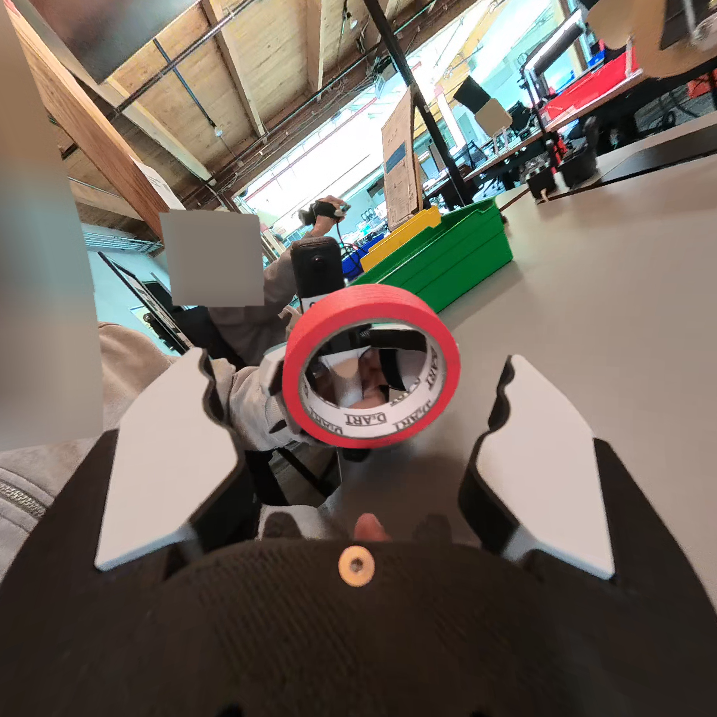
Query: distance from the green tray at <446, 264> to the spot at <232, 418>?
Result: 38.6 centimeters
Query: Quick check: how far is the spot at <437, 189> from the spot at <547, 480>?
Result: 473.1 centimeters
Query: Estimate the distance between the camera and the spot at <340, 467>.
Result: 31.9 centimeters
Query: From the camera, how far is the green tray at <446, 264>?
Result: 46.9 centimeters
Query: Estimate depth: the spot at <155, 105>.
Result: 358.8 centimeters
